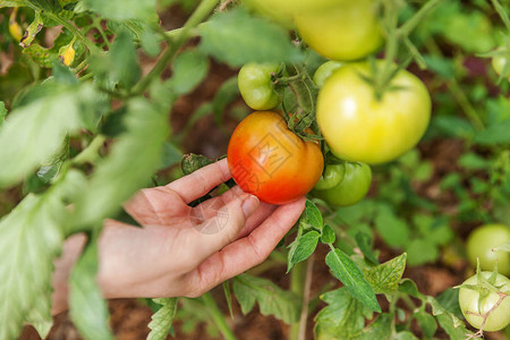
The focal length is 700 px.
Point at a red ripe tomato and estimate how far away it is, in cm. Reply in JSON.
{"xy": [273, 159], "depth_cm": 51.4}
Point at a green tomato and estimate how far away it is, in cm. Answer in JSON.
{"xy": [372, 115], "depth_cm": 40.4}
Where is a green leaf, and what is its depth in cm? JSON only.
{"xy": [124, 166], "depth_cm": 35.3}
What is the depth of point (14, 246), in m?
0.40
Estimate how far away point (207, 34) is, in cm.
40.5
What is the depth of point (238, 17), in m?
0.40
